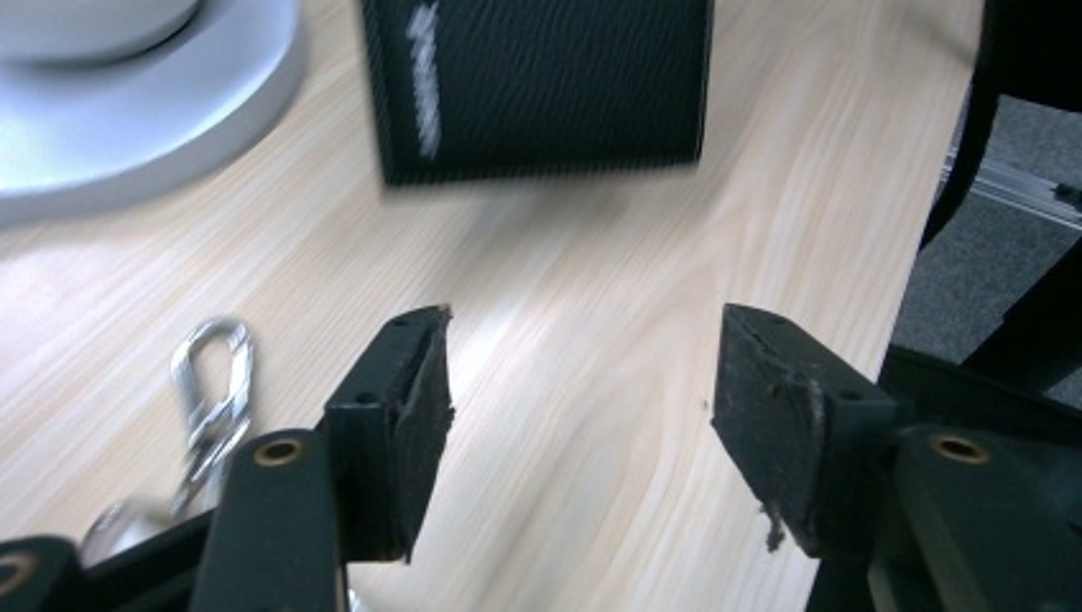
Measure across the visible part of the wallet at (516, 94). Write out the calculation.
Actual size ≈ 8.9 cm
Endpoints: (373, 94), (705, 94)
Apparent size = 705 - 373 = 332 px
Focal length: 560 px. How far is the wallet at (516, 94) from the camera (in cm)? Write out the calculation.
Depth = focal length * actual size / apparent size = 560 * 8.9 / 332 = 15.0 cm
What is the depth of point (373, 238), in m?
0.200
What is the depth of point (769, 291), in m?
0.195
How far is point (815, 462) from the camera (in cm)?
7.2
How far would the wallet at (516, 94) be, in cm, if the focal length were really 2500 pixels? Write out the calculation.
Depth = focal length * actual size / apparent size = 2500 * 8.9 / 332 = 67.0 cm
